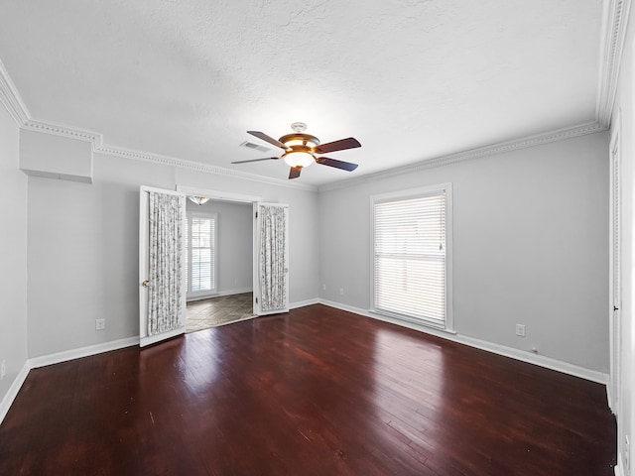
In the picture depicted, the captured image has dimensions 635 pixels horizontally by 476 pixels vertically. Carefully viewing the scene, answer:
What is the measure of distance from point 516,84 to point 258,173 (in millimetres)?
3619

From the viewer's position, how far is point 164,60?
5.79 feet

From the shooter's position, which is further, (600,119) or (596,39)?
(600,119)

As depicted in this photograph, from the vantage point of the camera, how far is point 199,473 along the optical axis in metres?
1.60

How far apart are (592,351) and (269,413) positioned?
321 centimetres

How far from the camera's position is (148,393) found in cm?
244

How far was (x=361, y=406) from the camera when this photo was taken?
7.41ft

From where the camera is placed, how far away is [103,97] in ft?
7.33

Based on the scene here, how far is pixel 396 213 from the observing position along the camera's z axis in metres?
4.49

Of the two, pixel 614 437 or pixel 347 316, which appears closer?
pixel 614 437

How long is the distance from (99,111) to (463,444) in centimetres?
403

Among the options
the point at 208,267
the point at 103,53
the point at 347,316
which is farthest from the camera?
the point at 208,267

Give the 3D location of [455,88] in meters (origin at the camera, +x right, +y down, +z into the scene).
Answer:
(1.09, -1.17, 2.10)

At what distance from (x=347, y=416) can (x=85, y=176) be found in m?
3.65

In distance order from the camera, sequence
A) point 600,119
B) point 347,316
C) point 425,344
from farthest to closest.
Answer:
point 347,316
point 425,344
point 600,119

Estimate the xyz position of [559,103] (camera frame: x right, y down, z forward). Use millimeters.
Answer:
(2116, -1178, 2342)

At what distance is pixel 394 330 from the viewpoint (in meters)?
4.10

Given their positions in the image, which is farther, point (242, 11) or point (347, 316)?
point (347, 316)

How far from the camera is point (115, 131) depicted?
2934 mm

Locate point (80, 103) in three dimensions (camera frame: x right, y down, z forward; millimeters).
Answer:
(-2071, -1177, 2340)

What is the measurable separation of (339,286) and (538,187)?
3.51 metres

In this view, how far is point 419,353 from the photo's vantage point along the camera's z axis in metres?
3.29

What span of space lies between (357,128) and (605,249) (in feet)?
8.97
